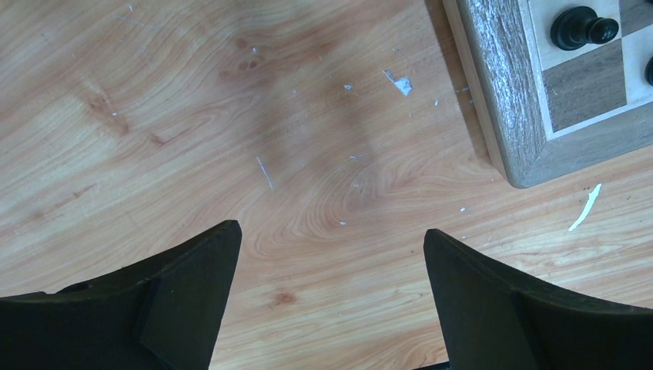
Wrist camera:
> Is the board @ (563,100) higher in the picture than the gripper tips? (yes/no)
Yes.
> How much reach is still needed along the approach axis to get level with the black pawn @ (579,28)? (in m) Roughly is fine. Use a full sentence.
Ignoring sideways offset, the black pawn @ (579,28) is ahead of the fingertips along the tool axis by 0.04 metres.
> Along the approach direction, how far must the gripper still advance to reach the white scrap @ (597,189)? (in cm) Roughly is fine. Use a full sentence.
The forward distance from the fingertips along the gripper's axis to the white scrap @ (597,189) is 4 centimetres.
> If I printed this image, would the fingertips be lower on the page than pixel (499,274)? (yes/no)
No.
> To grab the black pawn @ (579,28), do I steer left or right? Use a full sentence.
To bring the tool in line with the black pawn @ (579,28), nudge it right.
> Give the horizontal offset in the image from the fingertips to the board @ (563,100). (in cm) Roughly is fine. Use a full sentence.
Laterally, the board @ (563,100) lies away from the gripper tips by 10 centimetres to the right.
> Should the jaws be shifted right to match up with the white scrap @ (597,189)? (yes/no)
Yes
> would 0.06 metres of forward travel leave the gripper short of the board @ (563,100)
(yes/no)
No
